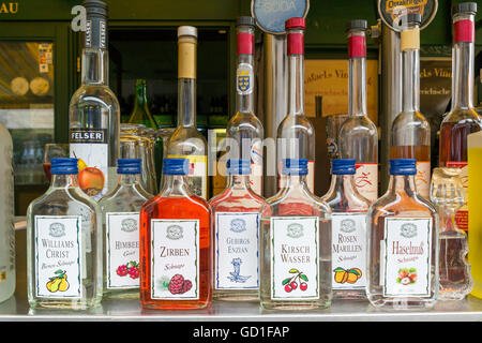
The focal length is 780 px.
What does the bottle with blue cap @ x=64, y=243 measure across in millimeters? Answer in JSON.
Answer:
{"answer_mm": 84}
What distance separates the glass bottle @ x=411, y=116 from the camera in millimeters? Answer in JSON.
Answer:
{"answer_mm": 982}
